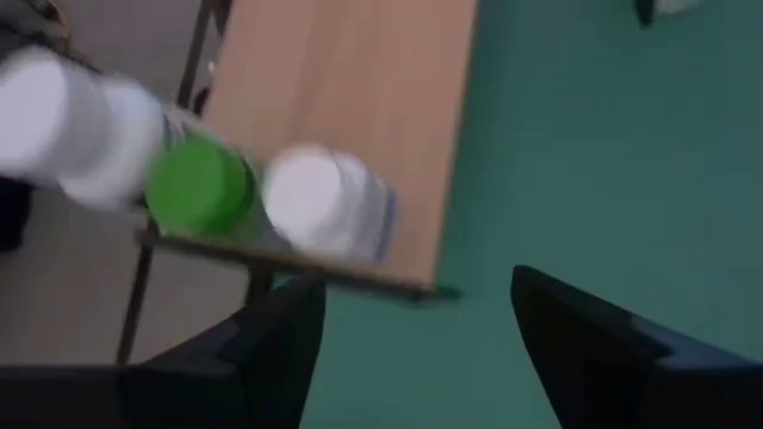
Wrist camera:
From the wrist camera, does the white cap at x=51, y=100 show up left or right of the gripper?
Left.
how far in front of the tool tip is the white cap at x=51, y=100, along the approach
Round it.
3 in.
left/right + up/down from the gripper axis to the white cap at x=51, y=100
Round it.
Left 6 in, then up 2 in.
